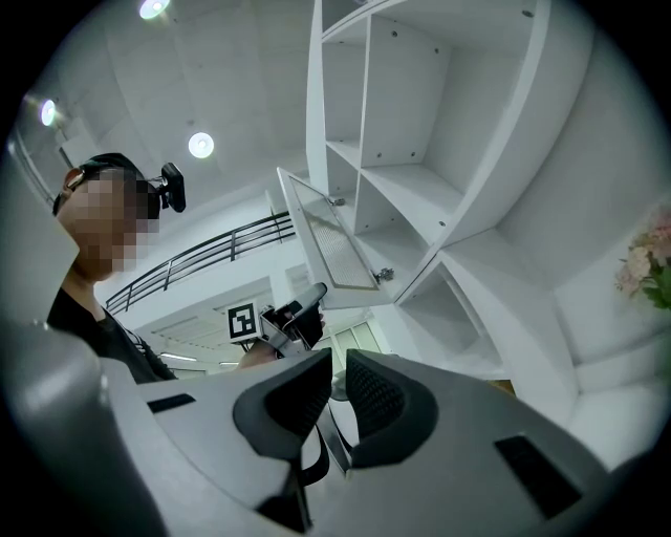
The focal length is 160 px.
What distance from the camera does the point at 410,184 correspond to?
36.9 centimetres

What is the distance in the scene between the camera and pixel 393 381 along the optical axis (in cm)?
6.1

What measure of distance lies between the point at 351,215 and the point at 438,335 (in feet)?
1.971

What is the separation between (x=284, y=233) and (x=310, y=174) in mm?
1087

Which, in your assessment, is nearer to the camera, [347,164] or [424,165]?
[424,165]

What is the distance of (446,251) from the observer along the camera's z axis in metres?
0.251

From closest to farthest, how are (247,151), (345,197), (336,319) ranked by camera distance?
1. (345,197)
2. (247,151)
3. (336,319)

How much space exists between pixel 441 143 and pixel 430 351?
63.3 cm

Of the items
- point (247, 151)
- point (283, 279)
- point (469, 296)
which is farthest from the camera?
point (247, 151)

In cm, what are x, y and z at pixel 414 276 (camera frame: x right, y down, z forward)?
(18.3, 1.7, 35.3)

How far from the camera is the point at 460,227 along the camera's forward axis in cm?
21.5

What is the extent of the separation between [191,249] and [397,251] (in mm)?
3865

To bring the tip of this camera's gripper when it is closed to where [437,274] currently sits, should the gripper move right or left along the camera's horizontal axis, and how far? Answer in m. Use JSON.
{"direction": "right", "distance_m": 0.252}

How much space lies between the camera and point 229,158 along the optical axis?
9.051 ft

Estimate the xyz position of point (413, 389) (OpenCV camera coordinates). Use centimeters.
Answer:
(3.2, 5.1, 5.3)

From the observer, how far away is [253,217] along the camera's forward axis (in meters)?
3.314

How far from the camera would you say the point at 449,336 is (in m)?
0.425

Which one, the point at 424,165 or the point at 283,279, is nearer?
the point at 424,165

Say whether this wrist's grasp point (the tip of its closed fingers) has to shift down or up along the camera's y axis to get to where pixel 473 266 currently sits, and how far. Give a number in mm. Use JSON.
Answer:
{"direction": "up", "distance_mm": 57}

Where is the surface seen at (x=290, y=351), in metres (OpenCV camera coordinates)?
(-0.077, 0.138, 0.241)

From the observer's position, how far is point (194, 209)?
3.160 m

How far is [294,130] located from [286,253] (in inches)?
119.53

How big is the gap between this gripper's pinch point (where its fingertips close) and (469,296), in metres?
0.250

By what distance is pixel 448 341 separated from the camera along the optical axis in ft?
1.370

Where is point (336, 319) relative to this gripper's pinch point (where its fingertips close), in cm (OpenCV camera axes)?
(-3.1, 139.8, 432.3)

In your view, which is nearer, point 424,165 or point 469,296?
point 469,296

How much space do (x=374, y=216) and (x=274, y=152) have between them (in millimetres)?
3928
